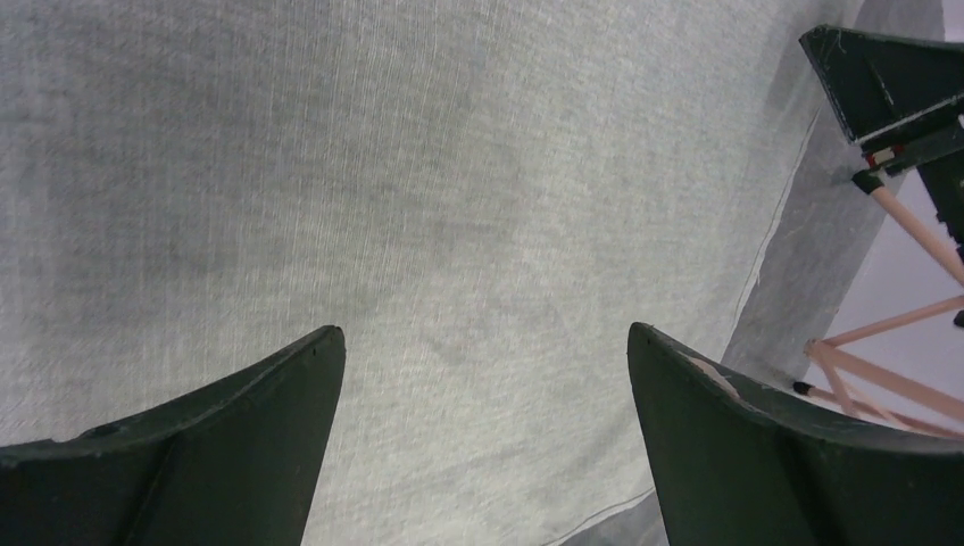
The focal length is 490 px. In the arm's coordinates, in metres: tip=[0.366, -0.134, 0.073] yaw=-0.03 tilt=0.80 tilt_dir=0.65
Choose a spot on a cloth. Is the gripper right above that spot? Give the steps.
Cloth: at (473, 179)
Spot straight below the gripper: (386, 274)
Error right in the picture ≈ 0.041 m
Error up in the picture ≈ 0.031 m
Picture right, in the arm's axes = (cos(yaw), sin(yaw)) = (cos(-0.03), sin(-0.03)) = (1.000, -0.030)
Picture up, in the arm's axes = (-sin(yaw), cos(yaw)) = (0.030, 1.000)
Move = error right · picture right + error up · picture up = 0.041 · (1.000, -0.030) + 0.031 · (0.030, 1.000) = (0.042, 0.030) m
New position = tip + move = (0.366, -0.134) + (0.042, 0.030) = (0.408, -0.104) m
Distance to move = √(0.042² + 0.030²) = 0.052 m
Lined up (within 0.02 m)? 0.052 ≥ 0.02, so no
